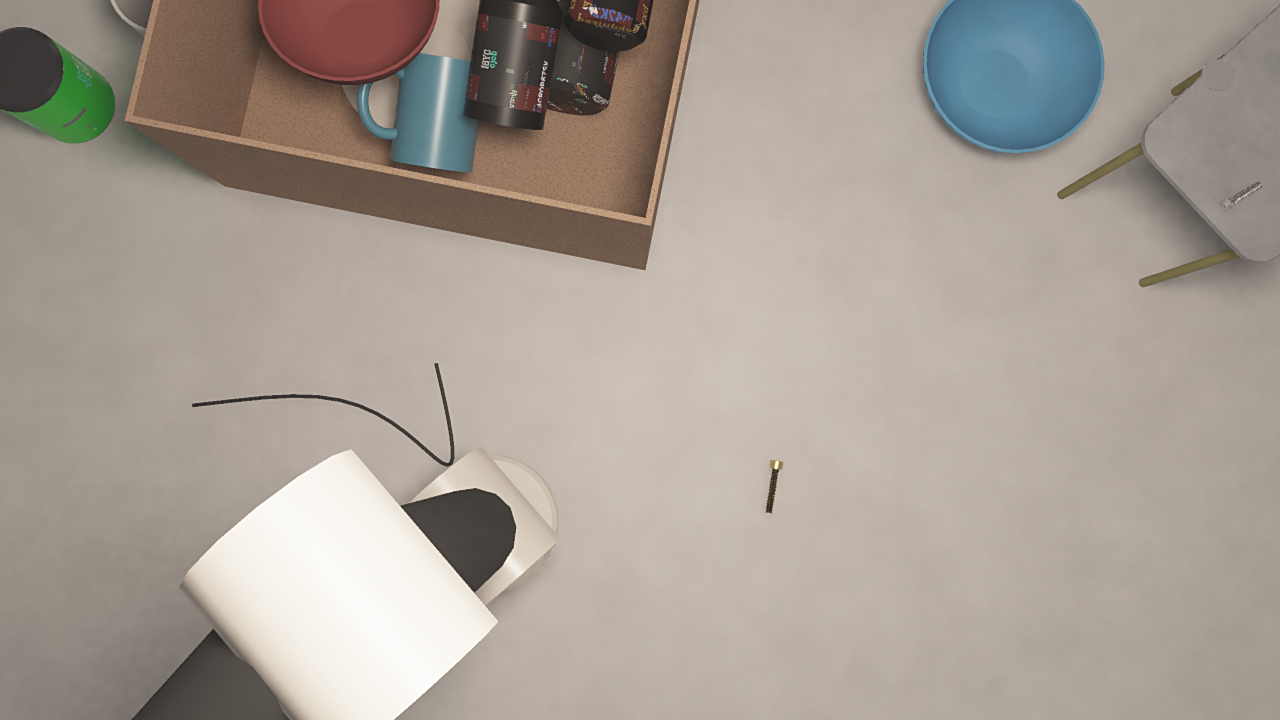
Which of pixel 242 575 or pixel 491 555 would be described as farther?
pixel 491 555

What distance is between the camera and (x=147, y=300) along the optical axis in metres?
1.087

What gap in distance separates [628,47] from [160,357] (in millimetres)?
513

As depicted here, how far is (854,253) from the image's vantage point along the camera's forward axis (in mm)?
1100

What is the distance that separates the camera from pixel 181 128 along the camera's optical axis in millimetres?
877

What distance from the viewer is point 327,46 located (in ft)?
3.298

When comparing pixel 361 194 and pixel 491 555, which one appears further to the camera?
pixel 361 194

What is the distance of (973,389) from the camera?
1091mm

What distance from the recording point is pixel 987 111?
43.60 inches

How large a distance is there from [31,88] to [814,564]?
79.5 cm

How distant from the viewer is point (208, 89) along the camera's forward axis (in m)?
1.005

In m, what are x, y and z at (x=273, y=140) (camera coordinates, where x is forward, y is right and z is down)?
(1.097, -0.342, -0.205)

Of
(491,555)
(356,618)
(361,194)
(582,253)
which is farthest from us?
(582,253)

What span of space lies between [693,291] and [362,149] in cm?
33.6

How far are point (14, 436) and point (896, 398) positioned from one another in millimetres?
811

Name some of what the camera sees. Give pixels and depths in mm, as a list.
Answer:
- can (52, 87): 991 mm

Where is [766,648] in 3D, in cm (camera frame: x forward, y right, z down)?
(107.1, 11.5, 26.3)

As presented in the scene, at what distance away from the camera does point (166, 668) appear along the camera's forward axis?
1062 millimetres
